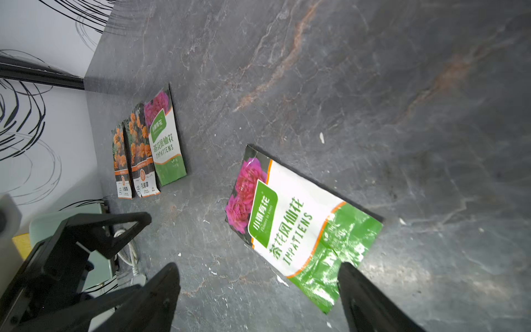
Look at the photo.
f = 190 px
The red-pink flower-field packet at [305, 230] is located 9 cm from the end effector's fingertips.
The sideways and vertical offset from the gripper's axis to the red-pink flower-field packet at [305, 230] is 4 cm to the right and 4 cm down.
